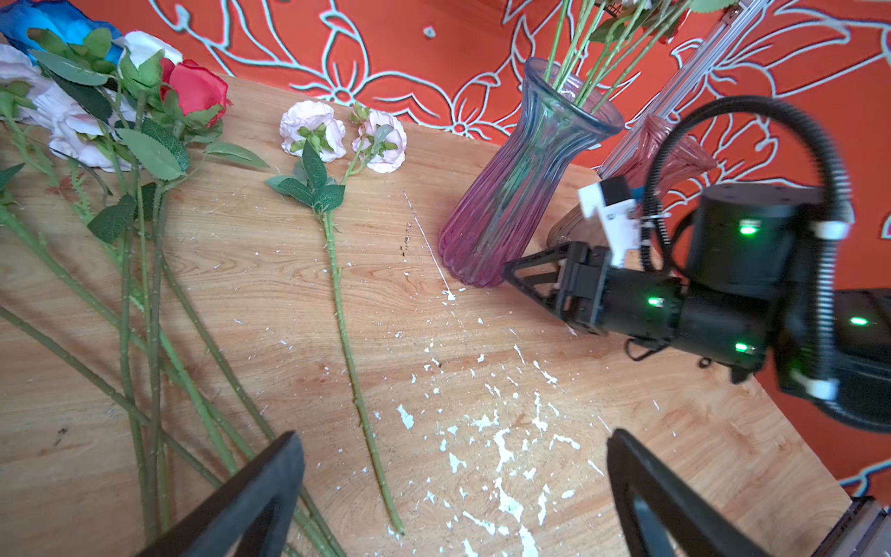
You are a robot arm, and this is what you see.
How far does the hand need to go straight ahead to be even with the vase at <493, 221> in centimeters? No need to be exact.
26 cm.

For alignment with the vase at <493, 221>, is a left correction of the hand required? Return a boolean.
False

